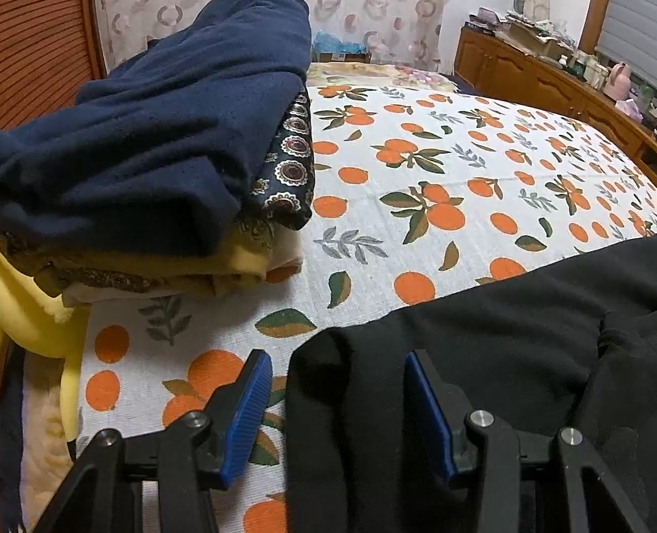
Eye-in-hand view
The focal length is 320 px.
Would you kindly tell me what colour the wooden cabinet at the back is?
Orange-brown
How far is the spot at pixel (454, 405) from where the picture was taken, in cm? Reply in plain English.
I'd estimate 7.7cm.
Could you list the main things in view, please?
I can see a bed with a printed sheet, a stack of folded cloths, a black garment, two grippers, a curtain and a wooden cabinet with items on top.
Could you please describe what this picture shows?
Two black grippers with blue pads reach over a bed, where there is a stack of folded fabrics and a dark garment spread out, with a wooden cabinet in the background.
Distance, the bedsheet at (447, 149) to the spot at pixel (161, 420), in cm? Reply in plain English.
Close to 27.2cm.
From the viewpoint of this shot, is the spot at pixel (453, 498) under 4cm away?
no
Which is closer to the camera if you compare the black garment at (524, 335) and the bedsheet at (447, 149)? Reply in plain English.
The black garment is nearer.
